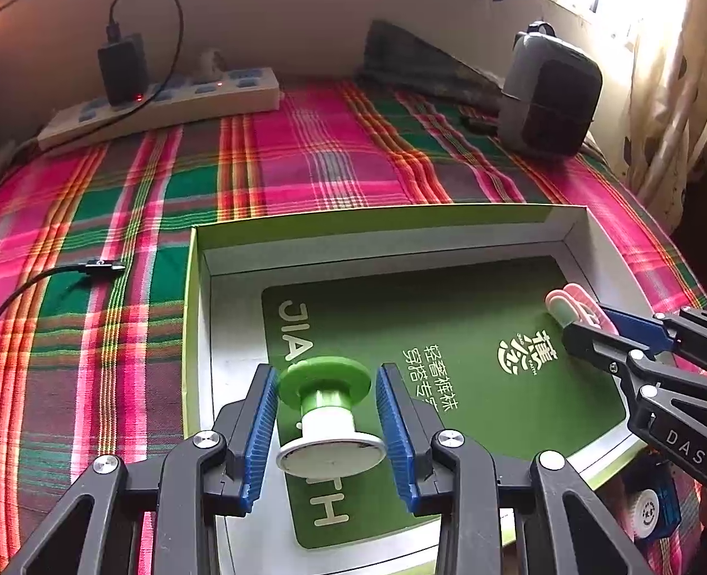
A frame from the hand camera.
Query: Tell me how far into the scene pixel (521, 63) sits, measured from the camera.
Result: 242 mm
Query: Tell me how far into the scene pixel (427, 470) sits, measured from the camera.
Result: 72 mm
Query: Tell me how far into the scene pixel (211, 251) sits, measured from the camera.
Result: 149 mm
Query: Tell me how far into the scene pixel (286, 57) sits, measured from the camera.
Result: 343 mm
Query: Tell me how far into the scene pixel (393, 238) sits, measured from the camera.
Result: 170 mm
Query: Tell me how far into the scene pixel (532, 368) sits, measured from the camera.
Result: 155 mm
